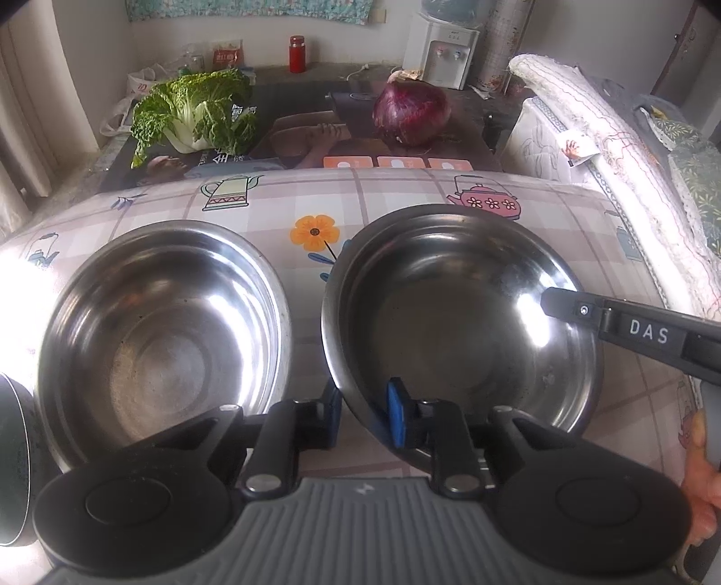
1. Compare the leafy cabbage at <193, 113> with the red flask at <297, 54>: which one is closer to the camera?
leafy cabbage
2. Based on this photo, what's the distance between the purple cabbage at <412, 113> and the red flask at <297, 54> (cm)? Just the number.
142.3
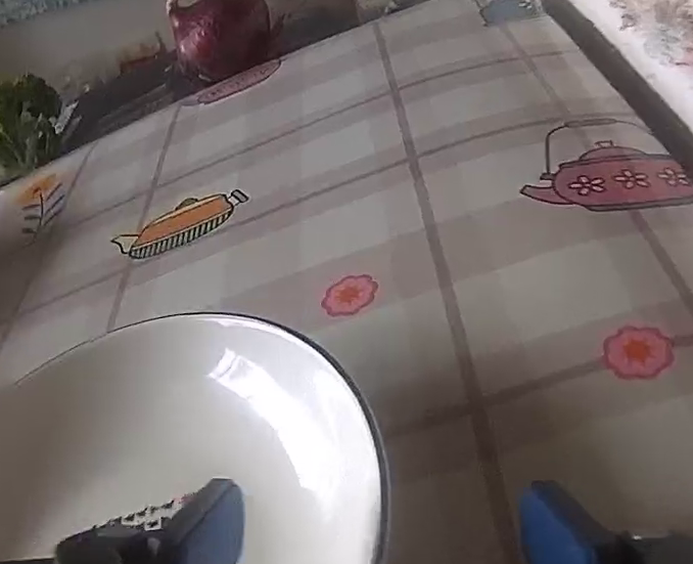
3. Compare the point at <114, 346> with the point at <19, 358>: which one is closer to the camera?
point at <114, 346>
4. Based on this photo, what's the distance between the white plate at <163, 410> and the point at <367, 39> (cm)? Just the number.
34.4
